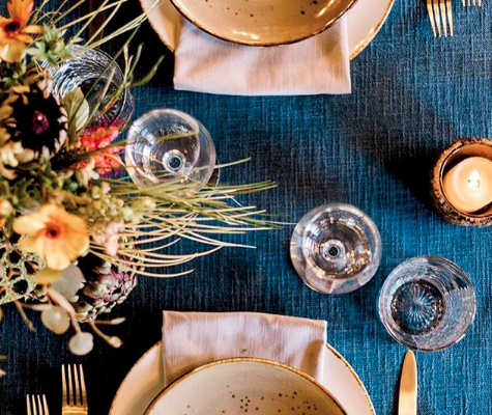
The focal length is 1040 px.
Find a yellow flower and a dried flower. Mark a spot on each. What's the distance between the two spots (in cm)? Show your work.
Yellow flower: at (53, 236), depth ≈ 74.8 cm
Dried flower: at (36, 119), depth ≈ 78.6 cm
Difference in the image plane ≈ 8.9 cm
Depth difference = 78.6 - 74.8 = 3.8 cm
Distance = sqrt(difference in the image plane^2 + depth difference^2) = sqrt(8.9^2 + 3.8^2) = 9.7 cm
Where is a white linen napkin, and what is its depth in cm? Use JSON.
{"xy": [239, 340], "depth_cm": 109.7}
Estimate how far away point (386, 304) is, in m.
1.123
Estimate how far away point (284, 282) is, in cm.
112.6
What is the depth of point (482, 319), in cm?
112.0
